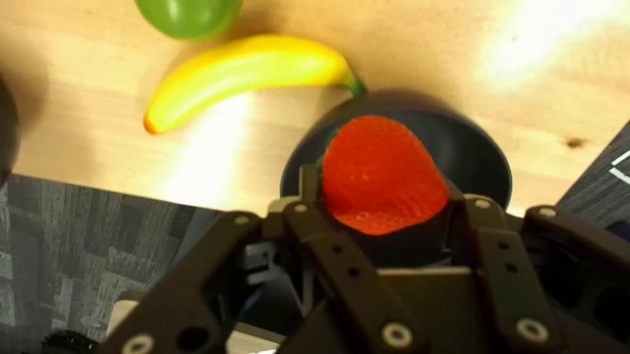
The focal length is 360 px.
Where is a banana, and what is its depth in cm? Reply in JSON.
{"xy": [269, 60], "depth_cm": 26.3}
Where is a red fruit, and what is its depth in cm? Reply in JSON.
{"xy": [386, 192], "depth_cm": 13.4}
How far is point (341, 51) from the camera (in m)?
0.289
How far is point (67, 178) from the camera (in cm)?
39.8
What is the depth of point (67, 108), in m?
0.337
